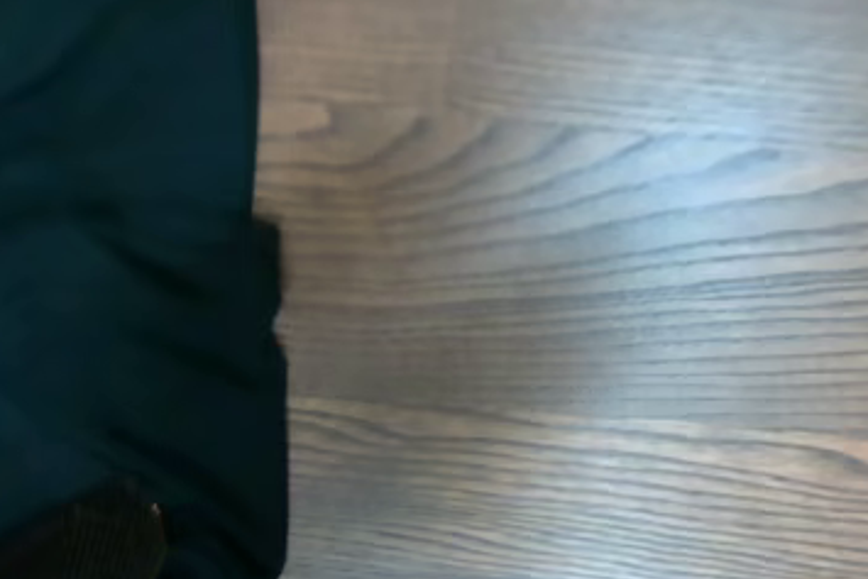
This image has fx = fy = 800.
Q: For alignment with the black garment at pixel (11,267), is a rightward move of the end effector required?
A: no
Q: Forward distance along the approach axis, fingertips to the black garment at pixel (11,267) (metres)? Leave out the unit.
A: 0.201
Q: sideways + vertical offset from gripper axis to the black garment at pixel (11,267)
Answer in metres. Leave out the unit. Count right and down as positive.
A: -0.204, 0.073
